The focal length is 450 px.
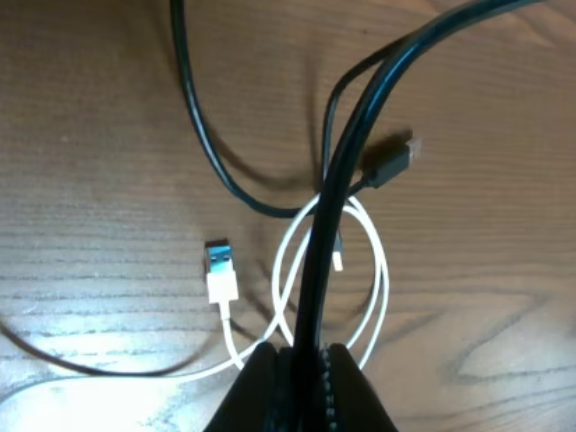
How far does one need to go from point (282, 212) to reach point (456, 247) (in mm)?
130

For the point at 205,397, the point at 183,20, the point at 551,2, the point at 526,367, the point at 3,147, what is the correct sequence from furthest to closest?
the point at 526,367 > the point at 551,2 > the point at 205,397 > the point at 183,20 > the point at 3,147

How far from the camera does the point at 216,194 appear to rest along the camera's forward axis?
8.55 inches

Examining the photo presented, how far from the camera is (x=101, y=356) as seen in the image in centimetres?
20.5

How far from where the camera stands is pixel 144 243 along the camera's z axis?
20.6 centimetres

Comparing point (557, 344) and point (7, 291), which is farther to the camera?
point (557, 344)

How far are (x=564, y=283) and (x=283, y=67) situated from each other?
11.22 inches

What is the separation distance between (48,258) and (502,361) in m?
0.31

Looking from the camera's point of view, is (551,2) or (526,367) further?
(526,367)

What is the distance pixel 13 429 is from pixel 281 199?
0.15 metres

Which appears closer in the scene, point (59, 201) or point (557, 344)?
point (59, 201)

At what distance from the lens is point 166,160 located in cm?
20.5

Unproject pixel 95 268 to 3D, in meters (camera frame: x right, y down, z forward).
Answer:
(-0.083, 0.023, 0.199)

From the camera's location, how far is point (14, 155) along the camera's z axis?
0.589ft

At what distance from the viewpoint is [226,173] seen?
21.6 cm

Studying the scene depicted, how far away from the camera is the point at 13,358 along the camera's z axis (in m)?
0.19

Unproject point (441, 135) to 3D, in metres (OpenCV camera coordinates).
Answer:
(0.094, -0.049, 0.272)

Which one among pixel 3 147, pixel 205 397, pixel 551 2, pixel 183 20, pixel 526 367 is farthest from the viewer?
pixel 526 367

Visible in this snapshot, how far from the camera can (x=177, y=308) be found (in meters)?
0.22

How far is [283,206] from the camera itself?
0.23 metres

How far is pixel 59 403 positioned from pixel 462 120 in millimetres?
263

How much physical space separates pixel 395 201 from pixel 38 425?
0.21 metres

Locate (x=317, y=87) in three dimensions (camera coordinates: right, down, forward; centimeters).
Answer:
(1.5, -6.6, 23.1)
